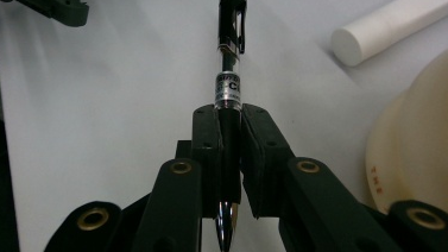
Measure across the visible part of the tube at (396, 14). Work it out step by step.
True size ≈ 2.2 cm
Opposite edges: (391, 2), (407, 35)
Size in the image = √((407 − 391)² + (35 − 2)²) = 37 px
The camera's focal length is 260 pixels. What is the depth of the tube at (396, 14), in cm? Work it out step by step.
Depth = focal length × true size / size in the image = 260 × 2.2 / 37 = 15.5 cm
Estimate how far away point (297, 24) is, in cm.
18.5
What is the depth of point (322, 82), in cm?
16.2
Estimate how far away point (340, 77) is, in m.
0.161
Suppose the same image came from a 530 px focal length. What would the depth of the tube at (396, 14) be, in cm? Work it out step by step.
Depth = focal length × true size / size in the image = 530 × 2.2 / 37 = 31.5 cm
